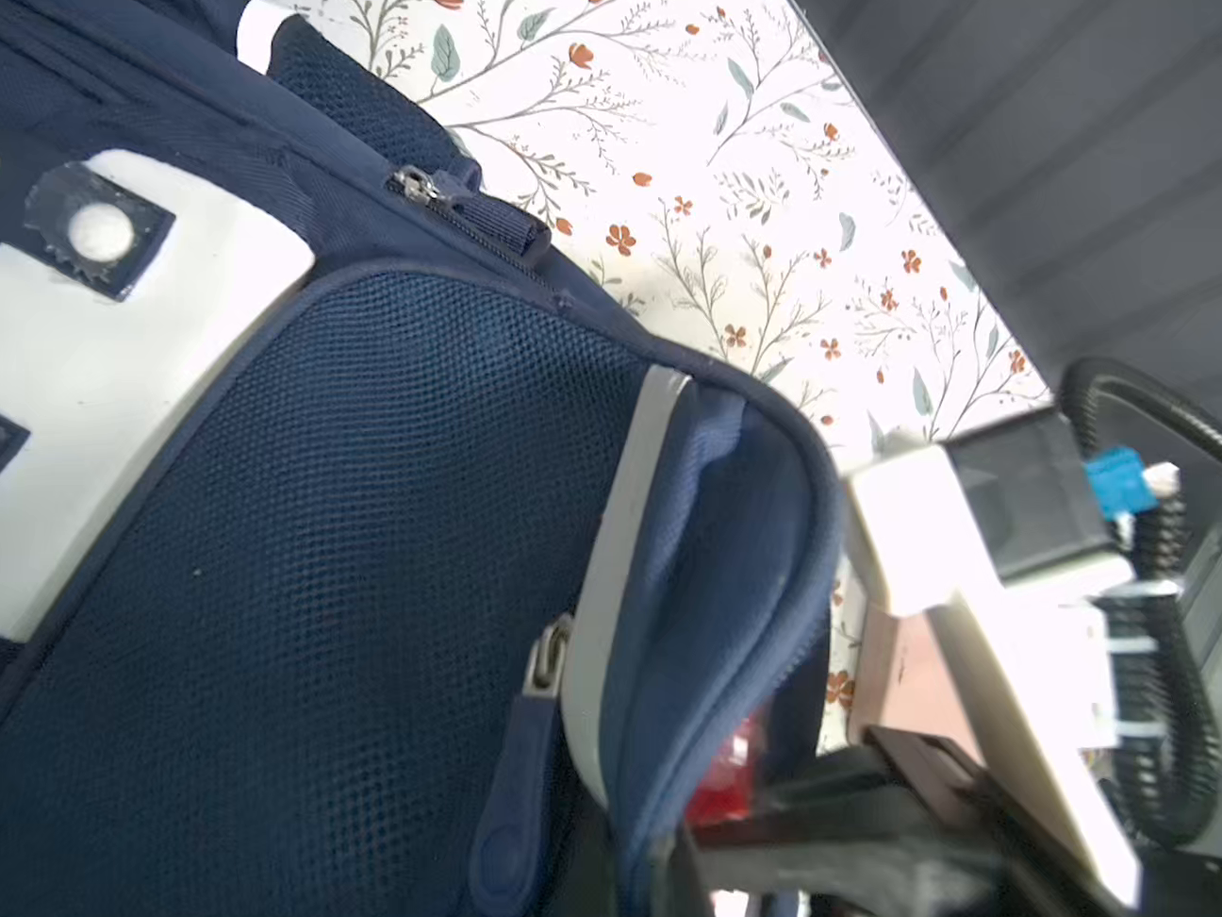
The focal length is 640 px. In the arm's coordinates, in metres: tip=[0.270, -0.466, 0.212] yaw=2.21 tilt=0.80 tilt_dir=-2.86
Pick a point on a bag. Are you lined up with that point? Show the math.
Bag: pixel (204, 442)
Where the gripper would land if lowered vertically: (468, 735)
Error right in the picture ≈ -0.085 m
Error up in the picture ≈ 0.080 m
Picture right, in the arm's axes = (cos(yaw), sin(yaw)) = (cos(2.21), sin(2.21)) = (-0.597, 0.803)
Picture up, in the arm's axes = (-sin(yaw), cos(yaw)) = (-0.803, -0.597)
Move = error right × picture right + error up × picture up = -0.085 × (-0.597, 0.803) + 0.080 × (-0.803, -0.597) = (-0.013, -0.116) m
Goal = tip + move = (0.270, -0.466) + (-0.013, -0.116) = (0.257, -0.582) m
Distance to move = √((-0.013)² + (-0.116)²) = 0.117 m
Lined up (within 0.02 m)? 0.117 ≥ 0.02, so no
